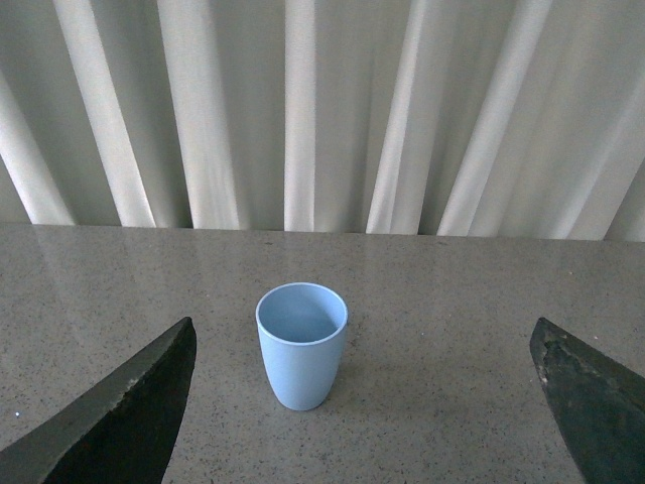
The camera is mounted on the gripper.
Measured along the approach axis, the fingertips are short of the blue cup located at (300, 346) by 0.154 m.
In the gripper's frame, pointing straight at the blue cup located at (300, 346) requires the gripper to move down.
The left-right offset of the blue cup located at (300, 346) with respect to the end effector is 0.025 m left.
